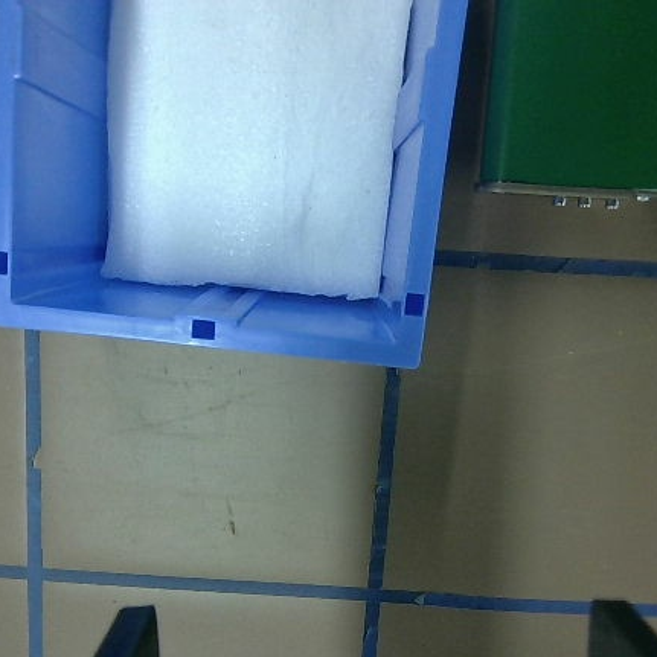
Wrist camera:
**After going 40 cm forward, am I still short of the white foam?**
nope

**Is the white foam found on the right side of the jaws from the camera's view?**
nope

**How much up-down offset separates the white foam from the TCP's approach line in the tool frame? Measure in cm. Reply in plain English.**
The gripper's vertical error to the white foam, expressed in its own frame, is 17.8 cm up.

